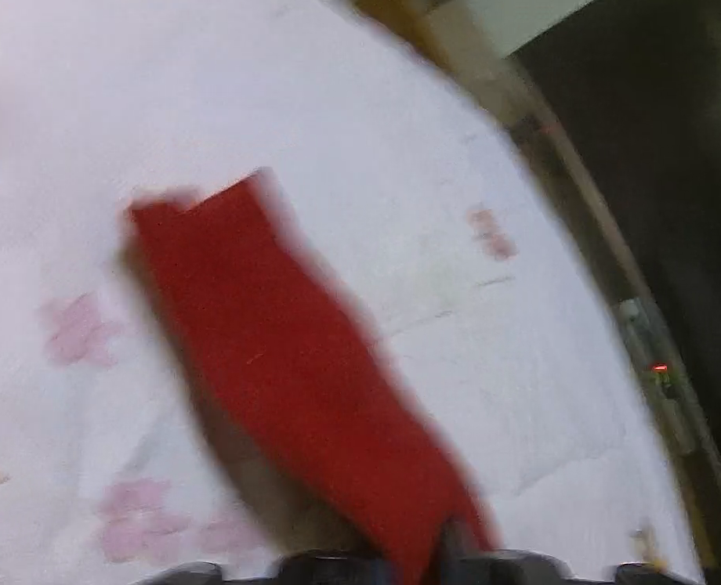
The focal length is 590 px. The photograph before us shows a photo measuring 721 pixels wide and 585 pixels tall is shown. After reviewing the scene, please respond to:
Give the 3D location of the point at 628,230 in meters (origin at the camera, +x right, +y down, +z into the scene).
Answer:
(0.434, -0.113, 0.888)

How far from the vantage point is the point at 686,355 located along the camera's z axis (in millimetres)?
812

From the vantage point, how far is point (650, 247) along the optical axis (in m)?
0.863

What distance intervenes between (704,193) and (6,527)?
96.4 cm

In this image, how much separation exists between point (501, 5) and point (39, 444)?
152.9 cm

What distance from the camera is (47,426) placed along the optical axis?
93 mm

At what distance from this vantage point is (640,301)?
868 millimetres

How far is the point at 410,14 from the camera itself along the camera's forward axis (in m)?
0.967

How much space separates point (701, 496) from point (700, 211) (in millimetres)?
451

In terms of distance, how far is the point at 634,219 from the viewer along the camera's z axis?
88.0cm

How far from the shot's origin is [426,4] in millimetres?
1051

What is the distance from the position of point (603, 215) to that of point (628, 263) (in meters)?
0.100

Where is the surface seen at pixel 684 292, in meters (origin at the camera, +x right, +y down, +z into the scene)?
(0.507, -0.014, 0.822)

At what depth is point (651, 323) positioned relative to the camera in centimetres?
85.4

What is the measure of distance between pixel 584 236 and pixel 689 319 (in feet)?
0.782

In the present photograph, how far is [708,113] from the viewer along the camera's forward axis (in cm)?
80.4

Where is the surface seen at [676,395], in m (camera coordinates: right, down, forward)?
(0.500, 0.152, 0.819)
